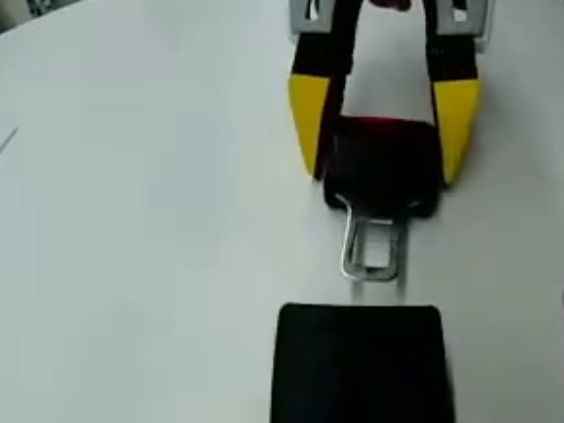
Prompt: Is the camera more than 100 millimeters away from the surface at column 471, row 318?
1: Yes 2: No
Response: 1

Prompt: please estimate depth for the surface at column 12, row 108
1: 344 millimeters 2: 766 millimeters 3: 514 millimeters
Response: 1

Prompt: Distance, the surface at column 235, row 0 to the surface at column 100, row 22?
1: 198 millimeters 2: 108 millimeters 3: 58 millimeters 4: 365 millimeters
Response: 1

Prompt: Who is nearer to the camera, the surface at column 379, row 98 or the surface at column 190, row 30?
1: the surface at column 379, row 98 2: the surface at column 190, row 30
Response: 1

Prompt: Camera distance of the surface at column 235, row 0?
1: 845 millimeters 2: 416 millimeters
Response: 2

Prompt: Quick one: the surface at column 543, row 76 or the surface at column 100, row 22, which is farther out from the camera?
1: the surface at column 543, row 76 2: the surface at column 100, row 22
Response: 2

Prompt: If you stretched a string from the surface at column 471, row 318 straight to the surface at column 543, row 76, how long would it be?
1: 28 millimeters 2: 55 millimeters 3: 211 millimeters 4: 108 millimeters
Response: 3

